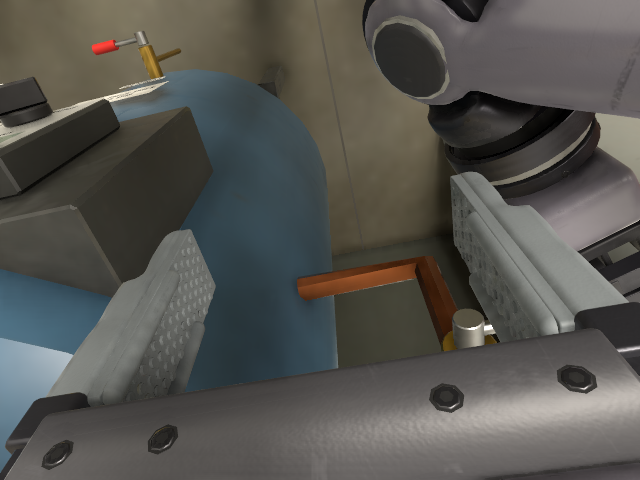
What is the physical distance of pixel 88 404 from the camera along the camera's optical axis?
3.46 inches

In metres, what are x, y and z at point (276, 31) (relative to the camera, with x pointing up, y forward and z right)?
(0.600, 1.170, -0.125)

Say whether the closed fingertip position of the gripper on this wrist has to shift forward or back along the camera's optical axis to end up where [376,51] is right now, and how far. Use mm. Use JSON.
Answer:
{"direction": "forward", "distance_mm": 22}

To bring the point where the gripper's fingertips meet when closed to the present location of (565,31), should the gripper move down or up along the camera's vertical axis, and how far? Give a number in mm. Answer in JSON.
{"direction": "up", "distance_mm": 62}

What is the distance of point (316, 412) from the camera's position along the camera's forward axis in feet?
0.199

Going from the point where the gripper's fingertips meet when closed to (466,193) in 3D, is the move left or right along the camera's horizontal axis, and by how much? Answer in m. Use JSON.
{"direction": "right", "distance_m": 0.045}

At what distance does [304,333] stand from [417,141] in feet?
3.526

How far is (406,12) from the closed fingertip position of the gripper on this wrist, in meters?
0.090

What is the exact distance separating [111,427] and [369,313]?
1.213 m

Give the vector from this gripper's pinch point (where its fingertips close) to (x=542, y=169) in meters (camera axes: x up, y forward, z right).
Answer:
(0.030, 0.032, 0.100)

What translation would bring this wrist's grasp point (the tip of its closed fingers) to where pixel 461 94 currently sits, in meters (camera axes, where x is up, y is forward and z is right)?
(0.060, 0.019, 0.058)

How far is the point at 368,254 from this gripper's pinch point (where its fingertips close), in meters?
1.381

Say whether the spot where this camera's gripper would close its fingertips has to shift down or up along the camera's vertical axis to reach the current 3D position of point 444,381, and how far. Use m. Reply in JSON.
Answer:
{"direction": "down", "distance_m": 0.023}

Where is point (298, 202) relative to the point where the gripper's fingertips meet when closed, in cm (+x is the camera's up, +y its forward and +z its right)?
(5.5, 45.8, -3.4)

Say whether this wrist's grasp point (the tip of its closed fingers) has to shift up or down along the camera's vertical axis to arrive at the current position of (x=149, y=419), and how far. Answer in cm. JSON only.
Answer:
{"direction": "down", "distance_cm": 3.1}

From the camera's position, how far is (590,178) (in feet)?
0.584

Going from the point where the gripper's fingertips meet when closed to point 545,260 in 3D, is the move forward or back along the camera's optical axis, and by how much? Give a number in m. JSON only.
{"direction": "back", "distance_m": 0.062}

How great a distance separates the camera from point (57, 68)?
1.216m

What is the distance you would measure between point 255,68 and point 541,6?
1209mm

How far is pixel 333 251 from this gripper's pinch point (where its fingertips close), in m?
1.406
